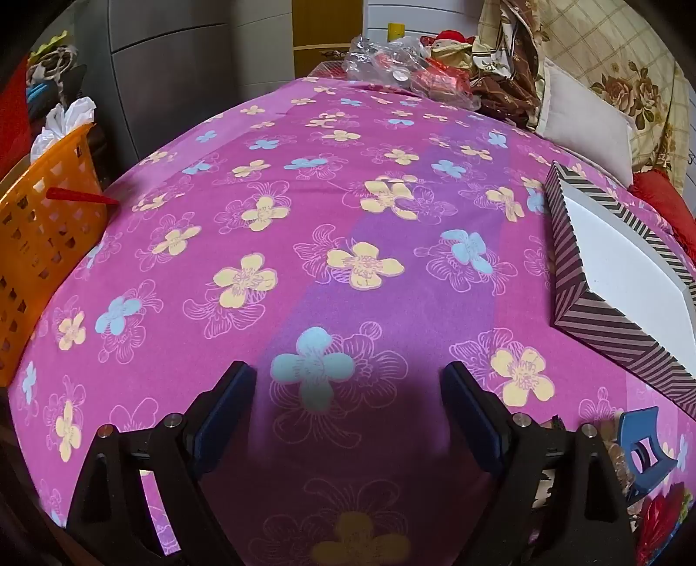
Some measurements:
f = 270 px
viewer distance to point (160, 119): 0.650 m
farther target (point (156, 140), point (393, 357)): point (156, 140)
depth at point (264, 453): 0.095 m
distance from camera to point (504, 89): 0.512 m
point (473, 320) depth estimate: 0.136 m
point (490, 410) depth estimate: 0.074 m
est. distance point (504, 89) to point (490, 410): 0.875 m
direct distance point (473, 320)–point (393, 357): 0.052 m
